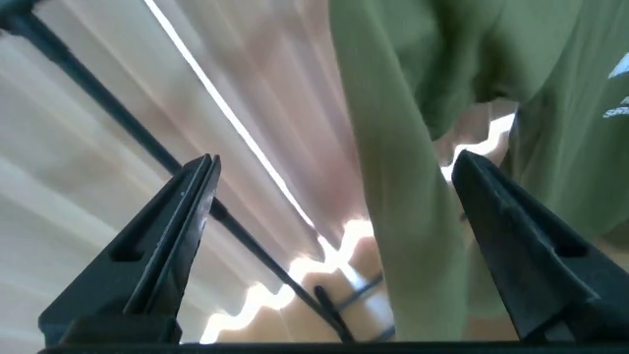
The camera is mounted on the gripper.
Input: Checking: how far is the point at (223, 337) from my camera right now (centimetres)?
Output: ~109.6 cm.
Input: What is the distance between the camera and the point at (299, 311) (centimetres)?
Output: ~106.8 cm.
Input: Camera-to-point at (292, 58) range (centimetres)?
Output: ~65.1 cm.
